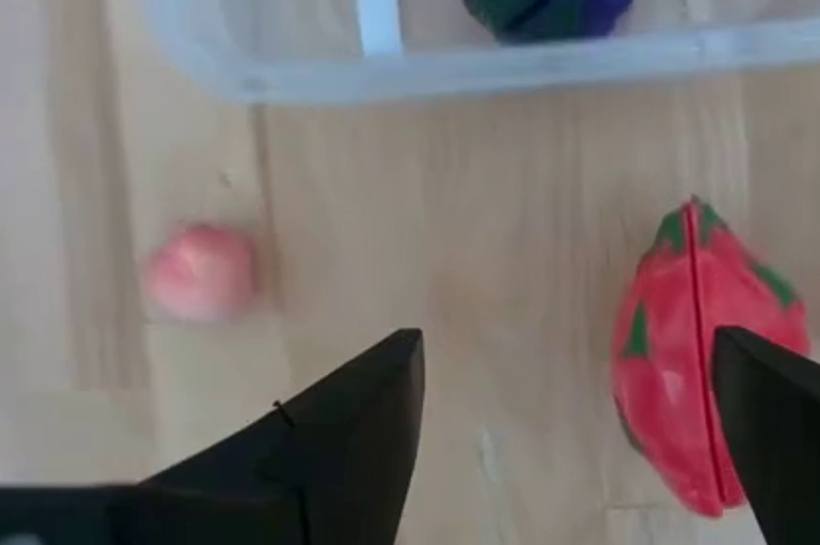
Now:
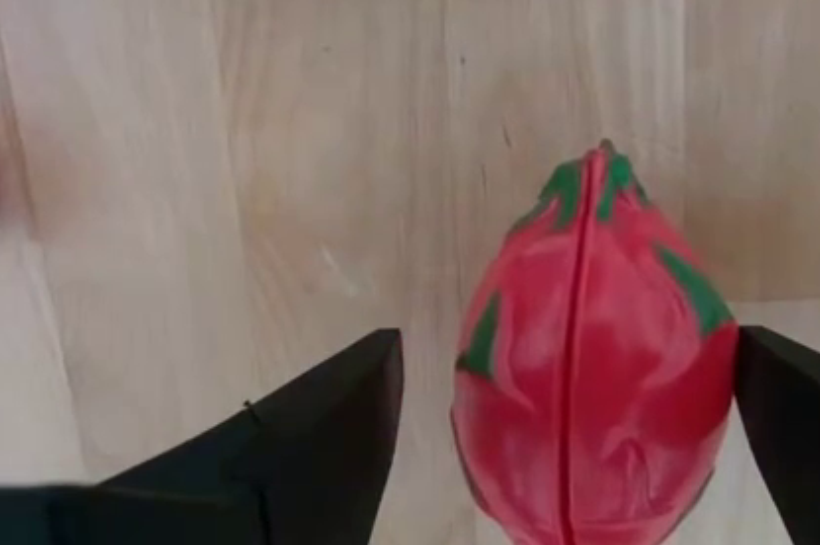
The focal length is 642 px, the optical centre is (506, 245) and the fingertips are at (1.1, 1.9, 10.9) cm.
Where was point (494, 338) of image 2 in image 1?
[646, 331]
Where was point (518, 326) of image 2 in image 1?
[661, 321]
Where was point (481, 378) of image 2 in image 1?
[639, 359]
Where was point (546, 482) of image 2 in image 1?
[695, 434]
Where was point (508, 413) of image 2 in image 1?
[662, 383]
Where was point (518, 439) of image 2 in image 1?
[670, 403]
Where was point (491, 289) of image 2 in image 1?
[636, 299]
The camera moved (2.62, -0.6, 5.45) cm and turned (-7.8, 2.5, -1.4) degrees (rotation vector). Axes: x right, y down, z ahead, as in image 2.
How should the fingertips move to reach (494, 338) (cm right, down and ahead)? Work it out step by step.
In image 1: (646, 331)
Lens distortion: small
Corrected for the turn = (646, 331) rotated by (7.8, -2.5, 1.4) degrees = (615, 246)
Parallax in x = 615 - 494 = 121 px
Pixels from centre = 615 - 506 = 109 px
Depth = (focal length * move right - pixels from centre * move ahead) / parallax = (642 * 2.62 - 109 * 5.45) / 121 = (1682.04 - 594.05) / 121 = 1087.99 / 121 = 9.0 cm
Right of the camera = (x - centre x) * depth / focal length = (494 - 506) * 9.0 / 642 = -0.2 cm
Down from the camera = (y - centre y) * depth / focal length = (338 - 245) * 9.0 / 642 = 1.3 cm
Offset = (right, down, depth) - fingertips = (-0.2, 1.3, 9.0) - (1.1, 1.9, 10.9) = (-1.3, -0.6, -1.9) cm
If I closed now, would that point be between the fingertips? maybe
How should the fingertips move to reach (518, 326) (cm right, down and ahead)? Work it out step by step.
In image 1: (661, 321)
Lens distortion: small
Corrected for the turn = (661, 321) rotated by (7.8, -2.5, 1.4) degrees = (630, 236)
Parallax in x = 630 - 518 = 112 px
Pixels from centre = 630 - 506 = 124 px
Depth = (focal length * move right - pixels from centre * move ahead) / parallax = (642 * 2.62 - 124 * 5.45) / 112 = (1682.04 - 675.8) / 112 = 1006.24 / 112 = 9.0 cm
Right of the camera = (x - centre x) * depth / focal length = (518 - 506) * 9.0 / 642 = 0.2 cm
Down from the camera = (y - centre y) * depth / focal length = (326 - 245) * 9.0 / 642 = 1.1 cm
Offset = (right, down, depth) - fingertips = (0.2, 1.1, 9.0) - (1.1, 1.9, 10.9) = (-0.9, -0.8, -1.9) cm
If I closed now, would that point be between the fingertips? maybe
